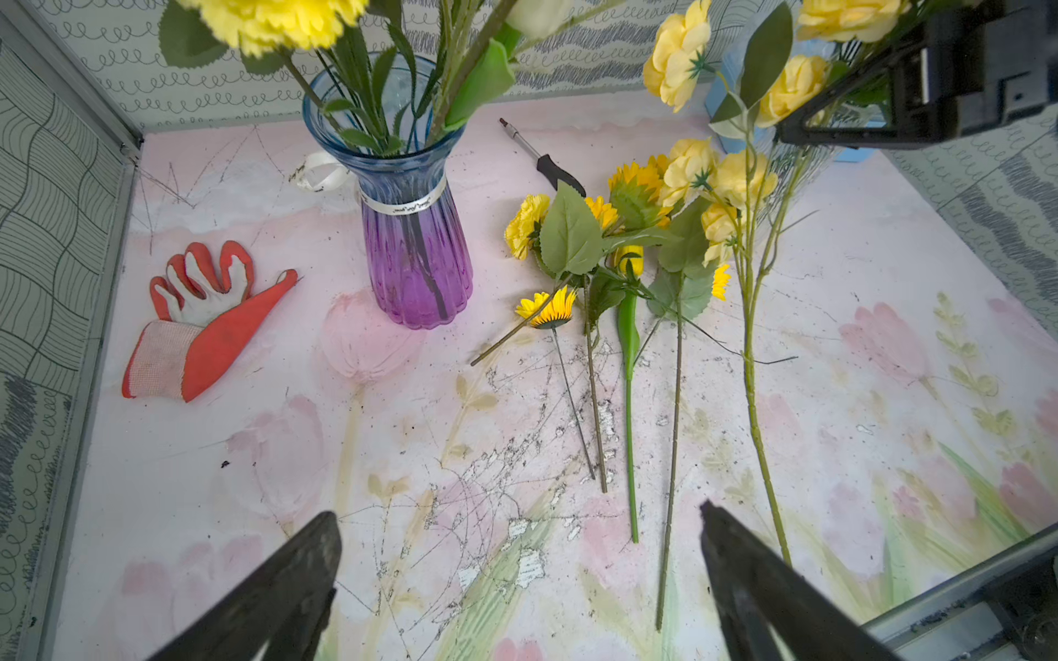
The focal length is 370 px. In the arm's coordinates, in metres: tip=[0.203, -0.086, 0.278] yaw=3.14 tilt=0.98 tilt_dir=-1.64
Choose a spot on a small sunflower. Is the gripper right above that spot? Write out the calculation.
Small sunflower: pixel (556, 313)
Where the gripper would land: (492, 541)
Offset right in the picture ~ 0.059 m
Offset up in the picture ~ 0.195 m
Picture right, in the arm's axes = (cos(yaw), sin(yaw)) = (cos(3.14), sin(3.14)) = (-1.000, 0.002)
Picture up, in the arm's axes = (-sin(yaw), cos(yaw)) = (-0.002, -1.000)
Move = offset right * picture right + offset up * picture up = 0.059 * (-1.000, 0.002) + 0.195 * (-0.002, -1.000) = (-0.059, -0.195) m
New position = tip + move = (0.203, -0.086) + (-0.059, -0.195) = (0.144, -0.281) m
Length of the move = sqrt((-0.059)**2 + (-0.195)**2) = 0.204 m
Lined up (within 0.02 m)? 0.204 >= 0.02, so no
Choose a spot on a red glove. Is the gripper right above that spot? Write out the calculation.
Red glove: pixel (189, 347)
Where the gripper would land: (492, 541)
Offset right in the picture ~ -0.294 m
Offset up in the picture ~ 0.152 m
Picture right, in the arm's axes = (cos(yaw), sin(yaw)) = (cos(3.14), sin(3.14)) = (-1.000, 0.002)
Picture up, in the arm's axes = (-sin(yaw), cos(yaw)) = (-0.002, -1.000)
Move = offset right * picture right + offset up * picture up = -0.294 * (-1.000, 0.002) + 0.152 * (-0.002, -1.000) = (0.294, -0.153) m
New position = tip + move = (0.203, -0.086) + (0.294, -0.153) = (0.497, -0.239) m
Length of the move = sqrt(0.294**2 + (-0.153)**2) = 0.331 m
Lined up (within 0.02 m)? 0.331 >= 0.02, so no
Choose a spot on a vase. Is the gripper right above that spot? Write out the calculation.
Vase: pixel (420, 269)
Where the gripper would land: (492, 541)
Offset right in the picture ~ -0.071 m
Offset up in the picture ~ 0.192 m
Picture right, in the arm's axes = (cos(yaw), sin(yaw)) = (cos(3.14), sin(3.14)) = (-1.000, 0.002)
Picture up, in the arm's axes = (-sin(yaw), cos(yaw)) = (-0.002, -1.000)
Move = offset right * picture right + offset up * picture up = -0.071 * (-1.000, 0.002) + 0.192 * (-0.002, -1.000) = (0.071, -0.192) m
New position = tip + move = (0.203, -0.086) + (0.071, -0.192) = (0.274, -0.278) m
Length of the move = sqrt(0.071**2 + (-0.192)**2) = 0.205 m
Lined up (within 0.02 m)? 0.205 >= 0.02, so no
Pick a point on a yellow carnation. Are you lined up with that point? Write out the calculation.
Yellow carnation: pixel (259, 26)
Where the gripper would land: (492, 541)
Offset right in the picture ~ -0.075 m
Offset up in the picture ~ 0.112 m
Picture right, in the arm's axes = (cos(yaw), sin(yaw)) = (cos(3.14), sin(3.14)) = (-1.000, 0.002)
Picture up, in the arm's axes = (-sin(yaw), cos(yaw)) = (-0.002, -1.000)
Move = offset right * picture right + offset up * picture up = -0.075 * (-1.000, 0.002) + 0.112 * (-0.002, -1.000) = (0.075, -0.112) m
New position = tip + move = (0.203, -0.086) + (0.075, -0.112) = (0.278, -0.198) m
Length of the move = sqrt(0.075**2 + (-0.112)**2) = 0.135 m
Lined up (within 0.02 m)? 0.135 >= 0.02, so no
